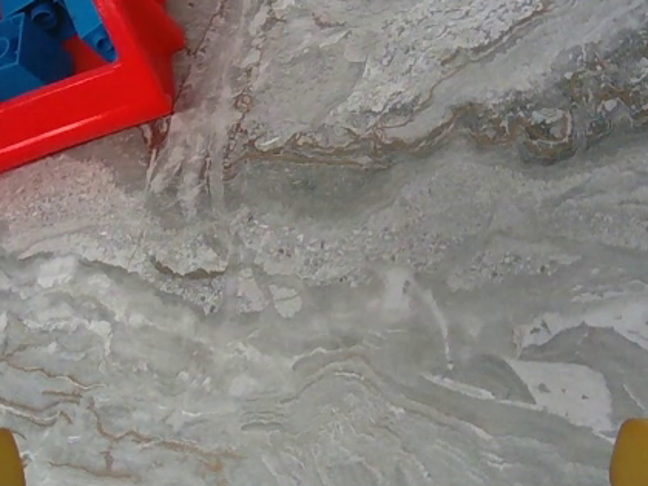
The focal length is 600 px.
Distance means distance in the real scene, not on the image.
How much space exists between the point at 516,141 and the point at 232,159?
0.415ft

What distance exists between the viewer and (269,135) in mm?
279

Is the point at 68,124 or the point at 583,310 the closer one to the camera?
the point at 583,310

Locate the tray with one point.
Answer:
(47, 118)

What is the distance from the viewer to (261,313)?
0.253 metres

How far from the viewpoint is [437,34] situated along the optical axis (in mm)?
267

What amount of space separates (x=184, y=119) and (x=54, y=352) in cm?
12.8

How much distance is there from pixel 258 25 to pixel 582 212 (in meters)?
0.180

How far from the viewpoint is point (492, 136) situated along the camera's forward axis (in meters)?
0.244

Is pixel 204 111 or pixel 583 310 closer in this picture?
pixel 583 310

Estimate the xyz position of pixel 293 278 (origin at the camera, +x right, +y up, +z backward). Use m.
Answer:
(-0.013, -0.015, -0.253)

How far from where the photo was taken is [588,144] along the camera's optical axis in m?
0.231

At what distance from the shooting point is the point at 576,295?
21.6 cm

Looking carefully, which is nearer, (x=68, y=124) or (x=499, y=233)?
(x=499, y=233)

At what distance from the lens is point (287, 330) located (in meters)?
0.247

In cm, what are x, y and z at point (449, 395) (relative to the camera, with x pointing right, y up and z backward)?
(4.5, -5.5, -22.0)

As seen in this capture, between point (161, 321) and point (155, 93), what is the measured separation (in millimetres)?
101

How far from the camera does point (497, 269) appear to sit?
0.228 m
